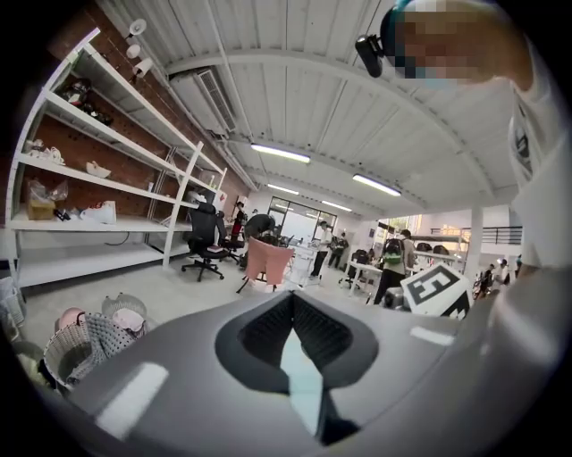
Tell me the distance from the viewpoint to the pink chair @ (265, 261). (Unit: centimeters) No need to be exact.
It's about 165 cm away.
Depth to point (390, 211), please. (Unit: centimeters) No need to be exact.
Depth: 390 cm.
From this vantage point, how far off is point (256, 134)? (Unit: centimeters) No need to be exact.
That's 250 cm.
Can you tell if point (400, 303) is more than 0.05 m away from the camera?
yes
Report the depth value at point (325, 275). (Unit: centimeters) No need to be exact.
I'd estimate 395 cm.
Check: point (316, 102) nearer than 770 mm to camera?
no
